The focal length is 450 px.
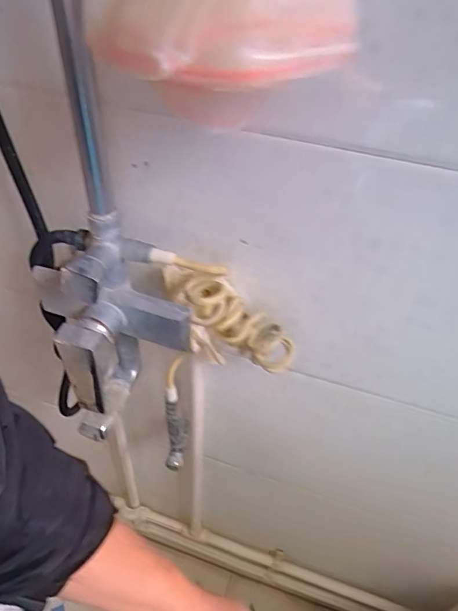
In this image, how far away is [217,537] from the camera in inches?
37.05

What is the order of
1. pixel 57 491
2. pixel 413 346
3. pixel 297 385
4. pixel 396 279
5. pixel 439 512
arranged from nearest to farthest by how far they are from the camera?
pixel 57 491
pixel 396 279
pixel 413 346
pixel 297 385
pixel 439 512

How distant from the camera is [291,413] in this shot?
2.093ft

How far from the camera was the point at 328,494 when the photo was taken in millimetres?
747

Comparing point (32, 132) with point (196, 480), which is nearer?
point (32, 132)

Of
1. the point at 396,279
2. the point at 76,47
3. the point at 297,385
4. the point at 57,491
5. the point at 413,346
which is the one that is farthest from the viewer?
the point at 297,385

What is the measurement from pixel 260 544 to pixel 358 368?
572 mm

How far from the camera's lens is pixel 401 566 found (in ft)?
2.666

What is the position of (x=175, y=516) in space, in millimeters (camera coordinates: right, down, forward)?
(-110, 438, 926)

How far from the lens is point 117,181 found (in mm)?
466

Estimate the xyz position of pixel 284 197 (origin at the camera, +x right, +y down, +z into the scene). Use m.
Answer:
(0.052, -0.100, 0.412)

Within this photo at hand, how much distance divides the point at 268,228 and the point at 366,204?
3.83 inches

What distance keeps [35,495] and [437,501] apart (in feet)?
1.873

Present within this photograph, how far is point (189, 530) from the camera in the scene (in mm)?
943

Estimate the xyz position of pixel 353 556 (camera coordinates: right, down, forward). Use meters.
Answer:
(0.237, 0.479, 0.850)

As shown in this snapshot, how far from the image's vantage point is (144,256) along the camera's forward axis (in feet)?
1.435

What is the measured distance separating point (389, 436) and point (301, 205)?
0.363 meters

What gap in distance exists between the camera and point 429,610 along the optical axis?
86.1 cm

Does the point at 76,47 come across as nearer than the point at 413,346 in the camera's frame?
Yes

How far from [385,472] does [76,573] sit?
456 mm

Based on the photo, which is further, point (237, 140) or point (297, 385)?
point (297, 385)

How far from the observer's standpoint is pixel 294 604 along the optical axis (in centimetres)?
107.1

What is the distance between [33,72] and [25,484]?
365 mm
